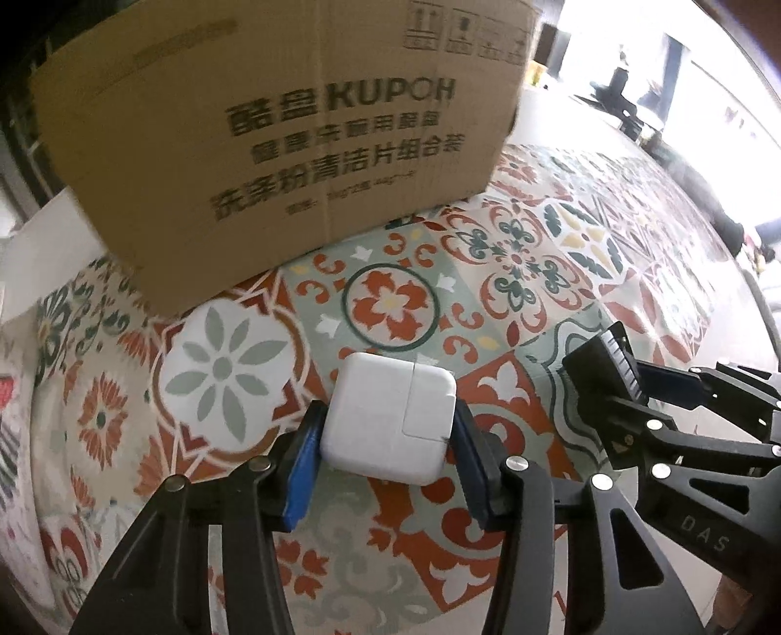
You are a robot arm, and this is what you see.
The white square charger block at pixel 389,422 lies at a distance from the patterned cloth at pixel 486,287 of about 11 cm.
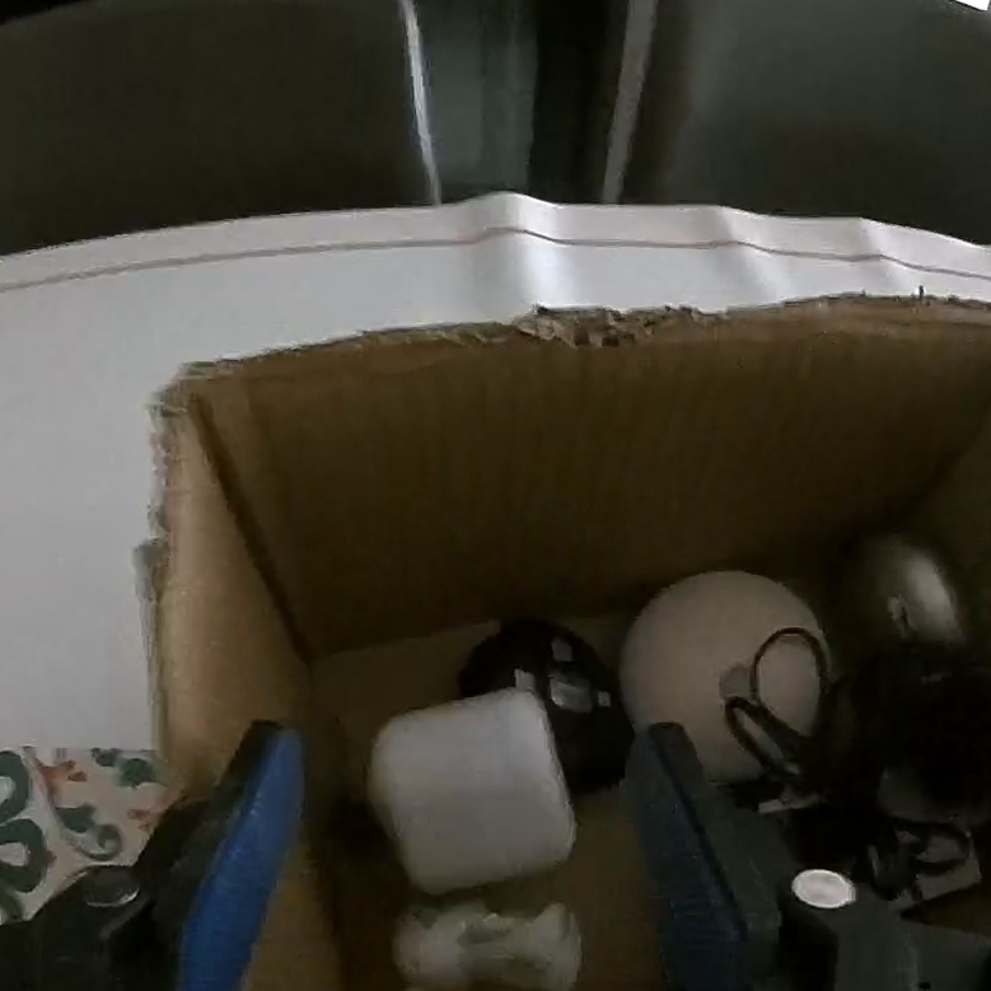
The white square charger block at pixel 470,795 lies at a distance from the box at pixel 378,498 of about 8 cm.
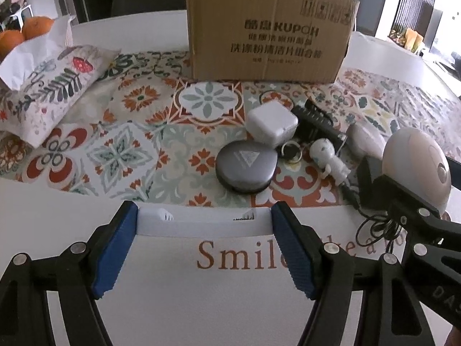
The white charger cube at pixel 271,124 lies at a distance from the cardboard box at pixel 253,25 of about 13 cm.
